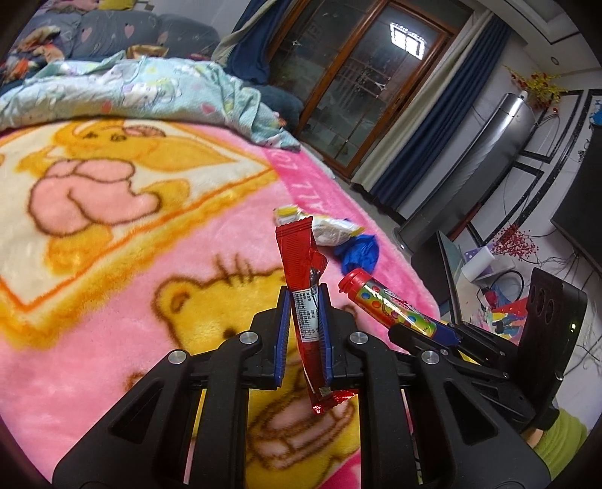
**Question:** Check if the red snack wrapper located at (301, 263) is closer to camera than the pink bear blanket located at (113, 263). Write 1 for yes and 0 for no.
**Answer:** 1

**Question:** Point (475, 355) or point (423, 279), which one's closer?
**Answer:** point (475, 355)

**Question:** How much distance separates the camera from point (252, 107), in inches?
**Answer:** 16.9

